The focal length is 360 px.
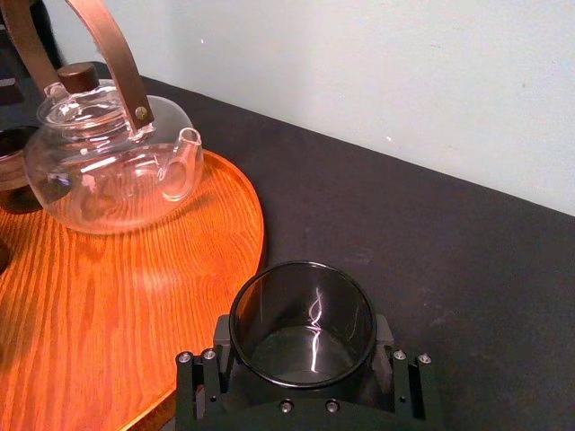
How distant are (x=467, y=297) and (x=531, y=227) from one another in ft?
0.33

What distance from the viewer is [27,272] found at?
28.2cm

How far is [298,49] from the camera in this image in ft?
1.29

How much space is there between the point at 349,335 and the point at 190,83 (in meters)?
0.51

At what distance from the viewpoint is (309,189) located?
1.138ft

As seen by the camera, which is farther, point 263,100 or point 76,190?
point 263,100

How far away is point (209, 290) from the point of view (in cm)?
25.4

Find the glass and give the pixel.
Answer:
(302,314)

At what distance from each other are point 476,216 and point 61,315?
13.07 inches

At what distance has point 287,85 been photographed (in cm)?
43.5

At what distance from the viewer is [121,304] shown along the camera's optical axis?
0.822ft

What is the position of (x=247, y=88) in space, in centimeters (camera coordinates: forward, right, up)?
(48.4, -5.8, 18.2)

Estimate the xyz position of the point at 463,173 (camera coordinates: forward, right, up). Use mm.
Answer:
(349, 172, 47)

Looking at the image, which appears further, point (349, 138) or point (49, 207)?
point (349, 138)

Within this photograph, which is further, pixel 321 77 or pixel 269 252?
pixel 321 77

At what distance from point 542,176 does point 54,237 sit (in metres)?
0.43

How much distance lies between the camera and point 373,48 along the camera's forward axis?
0.34 m

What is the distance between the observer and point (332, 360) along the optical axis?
19.3cm
